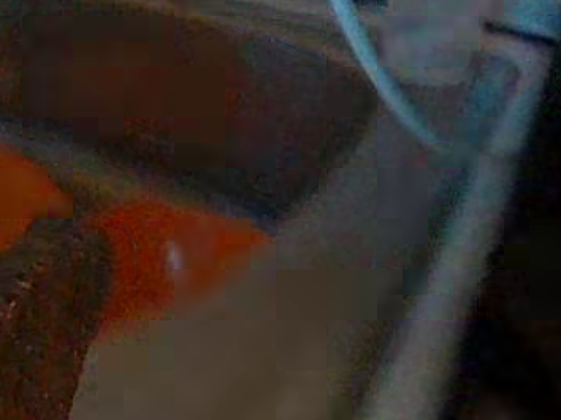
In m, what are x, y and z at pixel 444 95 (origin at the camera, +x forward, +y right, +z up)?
(0.369, 0.095, 0.067)

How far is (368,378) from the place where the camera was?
186mm

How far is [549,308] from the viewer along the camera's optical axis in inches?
3.60

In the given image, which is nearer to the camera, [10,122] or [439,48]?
[439,48]

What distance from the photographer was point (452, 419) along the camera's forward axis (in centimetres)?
17.6

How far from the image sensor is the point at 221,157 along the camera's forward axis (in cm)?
50.2

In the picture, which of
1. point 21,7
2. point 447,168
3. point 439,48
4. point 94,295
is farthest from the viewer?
point 21,7

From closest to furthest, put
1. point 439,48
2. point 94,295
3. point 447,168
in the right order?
1. point 94,295
2. point 447,168
3. point 439,48

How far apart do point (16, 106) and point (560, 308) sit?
56.5 cm

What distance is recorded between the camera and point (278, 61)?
444 mm

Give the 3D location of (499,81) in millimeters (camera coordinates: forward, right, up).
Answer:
(388, 134, 79)

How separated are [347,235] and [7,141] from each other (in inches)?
17.02

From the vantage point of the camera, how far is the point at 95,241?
0.316ft

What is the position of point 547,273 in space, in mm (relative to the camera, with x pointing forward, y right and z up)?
(91, 38, -9)

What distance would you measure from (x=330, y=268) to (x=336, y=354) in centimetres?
4.3

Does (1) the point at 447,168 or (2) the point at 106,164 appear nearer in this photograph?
(1) the point at 447,168

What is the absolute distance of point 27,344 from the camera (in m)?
0.073

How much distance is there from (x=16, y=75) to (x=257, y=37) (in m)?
0.245

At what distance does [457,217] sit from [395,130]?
8.1 cm

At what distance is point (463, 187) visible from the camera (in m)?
0.285

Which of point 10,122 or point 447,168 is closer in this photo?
point 447,168

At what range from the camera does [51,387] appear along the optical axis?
0.079 meters

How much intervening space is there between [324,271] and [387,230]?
0.040 metres
